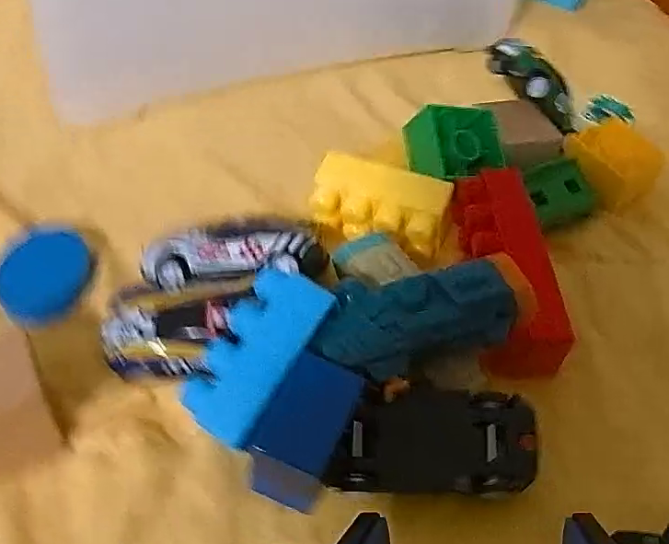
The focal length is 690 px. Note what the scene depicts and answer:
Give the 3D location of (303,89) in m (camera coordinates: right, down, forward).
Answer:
(-0.016, -0.084, 0.309)

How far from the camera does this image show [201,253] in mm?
219

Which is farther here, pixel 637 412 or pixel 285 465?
pixel 637 412

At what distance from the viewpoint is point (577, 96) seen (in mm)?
319

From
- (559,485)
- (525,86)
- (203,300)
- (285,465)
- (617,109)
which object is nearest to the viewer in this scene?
(285,465)

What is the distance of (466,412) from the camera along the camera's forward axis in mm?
178

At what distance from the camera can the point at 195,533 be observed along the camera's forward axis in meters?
0.174

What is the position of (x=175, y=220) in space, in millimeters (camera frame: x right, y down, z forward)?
(-60, -20, 255)

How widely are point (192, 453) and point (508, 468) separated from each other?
8.9 centimetres

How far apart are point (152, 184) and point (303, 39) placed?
0.097 meters

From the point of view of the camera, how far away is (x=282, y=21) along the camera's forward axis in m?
0.292

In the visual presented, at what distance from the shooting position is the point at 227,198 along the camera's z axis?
26.1 cm

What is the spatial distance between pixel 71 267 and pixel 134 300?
0.036 m

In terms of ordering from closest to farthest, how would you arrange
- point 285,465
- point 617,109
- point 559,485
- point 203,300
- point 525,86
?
1. point 285,465
2. point 559,485
3. point 203,300
4. point 525,86
5. point 617,109

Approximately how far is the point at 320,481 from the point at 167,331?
0.222 ft

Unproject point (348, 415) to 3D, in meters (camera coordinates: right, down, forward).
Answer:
(0.003, 0.036, 0.172)

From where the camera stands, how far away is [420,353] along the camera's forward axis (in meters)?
0.186

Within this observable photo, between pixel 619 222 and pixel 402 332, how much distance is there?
0.127m

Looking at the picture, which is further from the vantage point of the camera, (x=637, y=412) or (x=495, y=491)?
(x=637, y=412)

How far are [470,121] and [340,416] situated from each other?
0.133 metres

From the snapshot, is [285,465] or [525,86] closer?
[285,465]

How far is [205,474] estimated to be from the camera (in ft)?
0.612

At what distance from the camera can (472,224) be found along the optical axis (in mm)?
227
